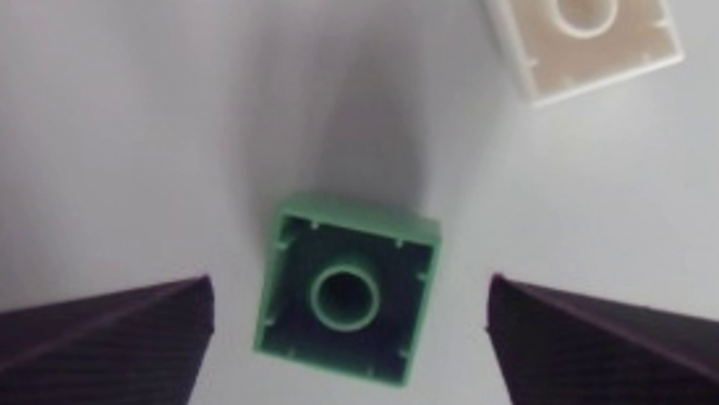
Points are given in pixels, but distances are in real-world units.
<question>distance from the spot at pixel (84, 293) to the spot at pixel (545, 307)?</question>
<answer>roughly 117 mm</answer>
<question>Can you tell how far the spot at pixel (686, 126) is from the camera?</question>
<answer>roughly 121 mm</answer>
<question>How far from the camera would you say the spot at pixel (11, 246) is?</question>
<answer>roughly 148 mm</answer>
<question>Need depth of the spot at pixel (683, 11) from the camera.</question>
<answer>roughly 116 mm</answer>
<question>What distance is the spot at pixel (545, 307) from the camera at?</question>
<answer>roughly 90 mm</answer>
